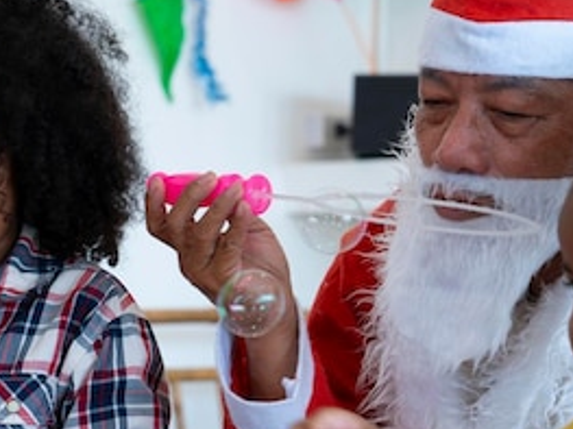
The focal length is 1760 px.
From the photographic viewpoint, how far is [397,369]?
165 cm

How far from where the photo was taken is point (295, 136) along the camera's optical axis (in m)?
4.14

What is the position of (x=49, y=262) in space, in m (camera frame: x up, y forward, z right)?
(-0.05, 1.72, -0.23)

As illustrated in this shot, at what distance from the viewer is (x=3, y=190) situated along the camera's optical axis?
173 centimetres

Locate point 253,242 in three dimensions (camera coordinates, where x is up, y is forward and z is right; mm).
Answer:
(-24, 1499, -28)

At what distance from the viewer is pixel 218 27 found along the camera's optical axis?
3966 mm

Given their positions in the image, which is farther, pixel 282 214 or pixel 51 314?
pixel 282 214

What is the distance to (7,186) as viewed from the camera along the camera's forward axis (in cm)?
174

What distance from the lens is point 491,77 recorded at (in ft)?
5.36

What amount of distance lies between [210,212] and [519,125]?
1.05 feet

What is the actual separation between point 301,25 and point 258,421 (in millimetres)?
2742

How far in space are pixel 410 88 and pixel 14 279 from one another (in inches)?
88.8

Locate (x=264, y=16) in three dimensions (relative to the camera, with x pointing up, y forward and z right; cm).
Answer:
(45, 406, -5)

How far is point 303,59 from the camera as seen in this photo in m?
4.15

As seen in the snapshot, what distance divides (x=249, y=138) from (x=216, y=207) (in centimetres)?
257

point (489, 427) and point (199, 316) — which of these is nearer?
point (489, 427)

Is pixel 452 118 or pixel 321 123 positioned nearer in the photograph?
pixel 452 118

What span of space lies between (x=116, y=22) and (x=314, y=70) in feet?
2.04

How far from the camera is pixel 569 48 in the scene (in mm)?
1663

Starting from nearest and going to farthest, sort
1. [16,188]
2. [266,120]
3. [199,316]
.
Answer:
[16,188], [199,316], [266,120]

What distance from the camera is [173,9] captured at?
3.84 metres

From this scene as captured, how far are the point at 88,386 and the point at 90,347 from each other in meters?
0.04

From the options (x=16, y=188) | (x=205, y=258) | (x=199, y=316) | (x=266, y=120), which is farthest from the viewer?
(x=266, y=120)
